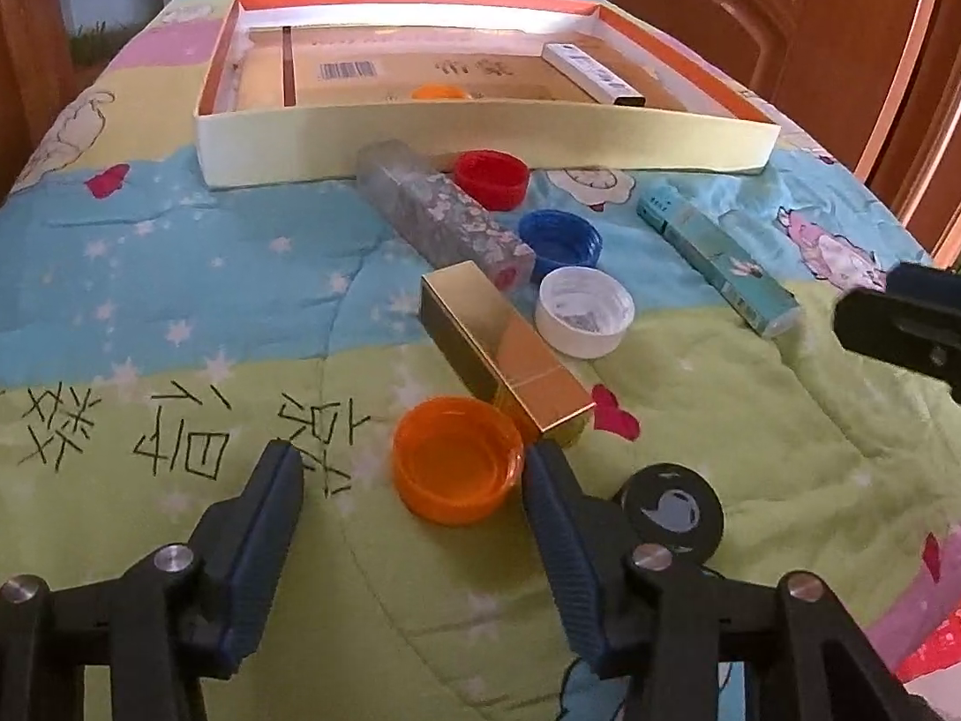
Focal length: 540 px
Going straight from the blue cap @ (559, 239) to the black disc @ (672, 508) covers 10.9 centimetres.
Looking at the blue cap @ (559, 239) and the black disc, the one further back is the blue cap.
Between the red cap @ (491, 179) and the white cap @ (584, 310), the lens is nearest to the white cap.
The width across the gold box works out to 2.4 centimetres.
